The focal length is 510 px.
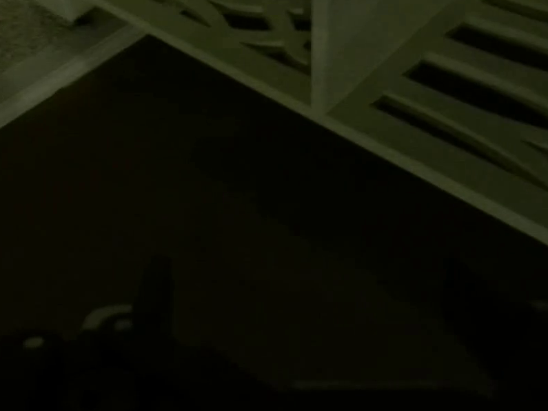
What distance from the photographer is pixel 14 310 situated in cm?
39.4

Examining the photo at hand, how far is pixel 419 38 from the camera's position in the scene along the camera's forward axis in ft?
1.46

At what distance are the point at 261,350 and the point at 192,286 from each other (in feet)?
0.25

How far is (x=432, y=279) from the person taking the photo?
0.40 m

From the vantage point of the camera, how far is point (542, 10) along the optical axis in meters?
0.47

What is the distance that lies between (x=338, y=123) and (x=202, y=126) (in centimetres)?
17.0

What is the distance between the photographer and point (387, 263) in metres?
0.41

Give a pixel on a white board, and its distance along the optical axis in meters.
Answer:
[377, 22], 0.390 meters

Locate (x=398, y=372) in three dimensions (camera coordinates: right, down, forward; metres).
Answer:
(0.084, 0.114, 0.358)

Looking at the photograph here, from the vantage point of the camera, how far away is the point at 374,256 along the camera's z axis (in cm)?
41.1

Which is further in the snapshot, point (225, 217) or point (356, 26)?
point (225, 217)

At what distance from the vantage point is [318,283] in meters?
0.40

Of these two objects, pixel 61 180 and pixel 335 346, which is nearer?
pixel 335 346

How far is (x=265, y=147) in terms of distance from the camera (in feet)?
1.58

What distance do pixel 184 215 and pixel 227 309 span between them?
100mm

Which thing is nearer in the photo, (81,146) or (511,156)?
(511,156)

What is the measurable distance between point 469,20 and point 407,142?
0.557 feet

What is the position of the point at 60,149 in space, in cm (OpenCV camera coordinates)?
(-21.7, -5.7, 49.4)
